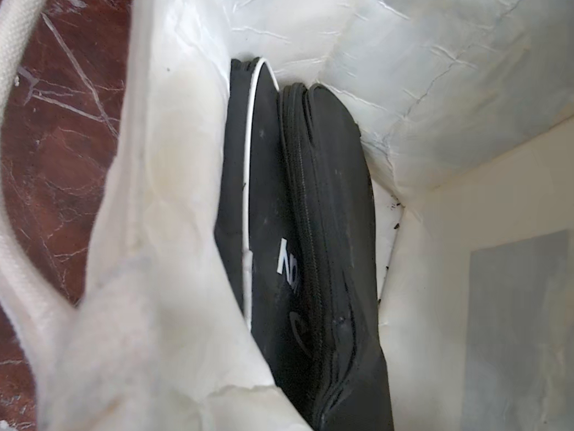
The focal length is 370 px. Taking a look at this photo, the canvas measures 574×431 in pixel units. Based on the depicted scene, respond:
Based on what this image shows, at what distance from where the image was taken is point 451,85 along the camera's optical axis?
10.28 inches

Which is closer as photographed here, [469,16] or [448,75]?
[469,16]

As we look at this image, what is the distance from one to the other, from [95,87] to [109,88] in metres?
0.01

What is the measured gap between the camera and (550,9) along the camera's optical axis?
21.3 centimetres

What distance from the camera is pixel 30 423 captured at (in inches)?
6.46

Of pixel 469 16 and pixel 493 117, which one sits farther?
pixel 493 117

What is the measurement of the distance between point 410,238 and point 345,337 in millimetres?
171

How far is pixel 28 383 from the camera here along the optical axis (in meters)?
0.17

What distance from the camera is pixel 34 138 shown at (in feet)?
0.71

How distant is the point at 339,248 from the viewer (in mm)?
189

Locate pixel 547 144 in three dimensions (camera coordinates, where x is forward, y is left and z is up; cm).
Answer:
(25.9, -14.2, 3.6)

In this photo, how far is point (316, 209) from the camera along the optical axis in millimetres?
189

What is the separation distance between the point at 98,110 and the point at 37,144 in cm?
5.4

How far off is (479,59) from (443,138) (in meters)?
0.06

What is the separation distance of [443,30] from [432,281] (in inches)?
6.22

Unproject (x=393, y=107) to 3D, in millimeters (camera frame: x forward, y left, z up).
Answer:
(280, -66, 66)

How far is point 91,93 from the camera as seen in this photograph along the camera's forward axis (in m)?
0.26

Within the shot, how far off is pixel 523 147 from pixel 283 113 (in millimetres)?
162

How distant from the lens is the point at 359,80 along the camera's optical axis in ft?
0.85

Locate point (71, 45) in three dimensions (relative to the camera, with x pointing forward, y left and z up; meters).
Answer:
(0.260, 0.163, 0.122)
